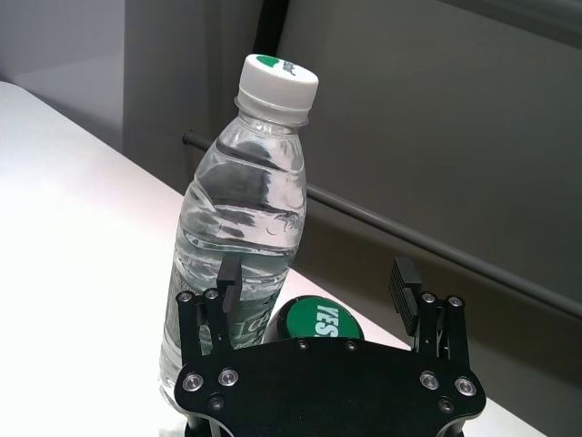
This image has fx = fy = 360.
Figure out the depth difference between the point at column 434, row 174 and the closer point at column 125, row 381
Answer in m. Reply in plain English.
Approximately 0.453 m.
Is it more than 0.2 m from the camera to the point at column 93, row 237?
yes
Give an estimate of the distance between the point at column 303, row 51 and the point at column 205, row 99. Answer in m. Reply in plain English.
They're about 0.214 m apart.
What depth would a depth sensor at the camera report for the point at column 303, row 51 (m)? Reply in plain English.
Somewhere near 0.693 m.
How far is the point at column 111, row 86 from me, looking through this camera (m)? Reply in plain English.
Maybe 0.459 m.
